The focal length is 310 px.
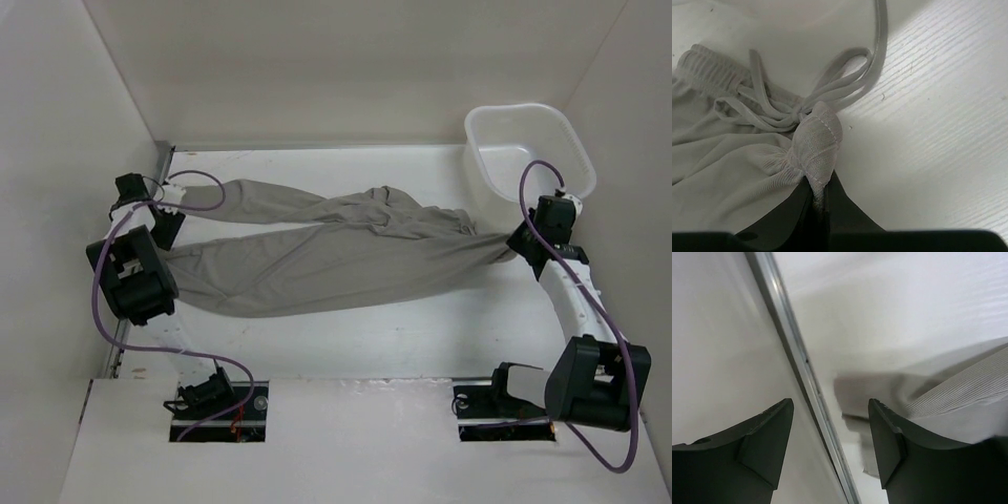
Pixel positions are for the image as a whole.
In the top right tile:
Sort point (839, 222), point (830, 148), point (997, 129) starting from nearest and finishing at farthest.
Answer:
1. point (839, 222)
2. point (830, 148)
3. point (997, 129)

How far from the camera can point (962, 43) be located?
0.805 feet

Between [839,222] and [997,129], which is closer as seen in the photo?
[839,222]

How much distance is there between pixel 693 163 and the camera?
0.276 metres

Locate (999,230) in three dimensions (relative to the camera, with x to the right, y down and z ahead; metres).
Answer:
(0.125, 0.082, 0.240)

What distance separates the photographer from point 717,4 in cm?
29.4

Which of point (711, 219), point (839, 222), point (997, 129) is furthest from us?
point (711, 219)

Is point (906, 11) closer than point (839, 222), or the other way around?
point (839, 222)

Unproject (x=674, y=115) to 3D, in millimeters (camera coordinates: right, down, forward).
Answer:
(-156, -10, 286)

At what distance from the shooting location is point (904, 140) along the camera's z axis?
0.841 ft

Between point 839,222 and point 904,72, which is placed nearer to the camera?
point 839,222

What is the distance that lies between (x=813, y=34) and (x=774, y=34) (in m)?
0.038

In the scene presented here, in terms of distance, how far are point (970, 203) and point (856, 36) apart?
0.166m

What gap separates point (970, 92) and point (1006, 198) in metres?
0.087

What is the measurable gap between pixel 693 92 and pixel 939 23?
0.222m

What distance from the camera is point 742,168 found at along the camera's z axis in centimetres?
26.2

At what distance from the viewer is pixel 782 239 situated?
6.9cm

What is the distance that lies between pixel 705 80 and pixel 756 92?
0.161ft

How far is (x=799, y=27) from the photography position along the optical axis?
0.276m

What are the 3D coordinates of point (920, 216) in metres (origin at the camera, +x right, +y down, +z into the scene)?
(0.067, 0.075, 0.254)

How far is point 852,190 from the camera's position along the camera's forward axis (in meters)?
0.267

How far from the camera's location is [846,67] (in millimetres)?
267

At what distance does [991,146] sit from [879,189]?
0.312 feet
